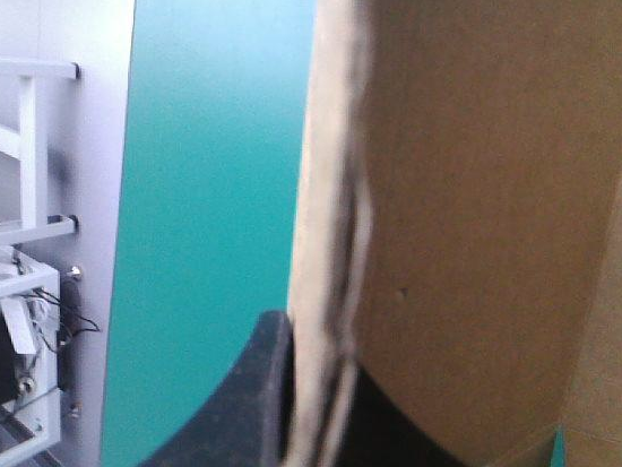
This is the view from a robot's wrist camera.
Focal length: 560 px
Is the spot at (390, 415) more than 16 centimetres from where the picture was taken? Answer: Nope
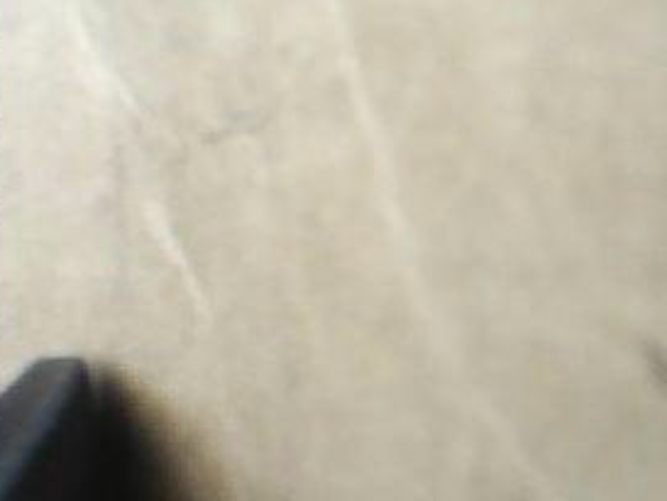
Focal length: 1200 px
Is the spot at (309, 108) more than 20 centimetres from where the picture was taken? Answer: Nope
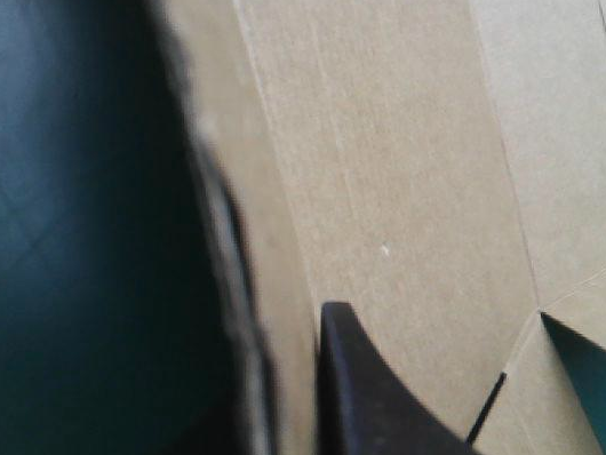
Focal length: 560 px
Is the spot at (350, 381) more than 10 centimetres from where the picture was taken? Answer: Nope
